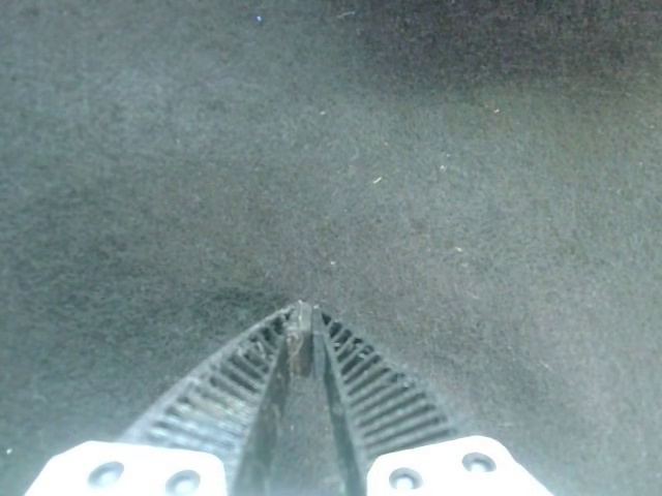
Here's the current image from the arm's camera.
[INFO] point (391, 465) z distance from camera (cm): 7.4
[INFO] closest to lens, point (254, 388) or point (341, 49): point (254, 388)
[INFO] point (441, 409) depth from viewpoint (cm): 9.1
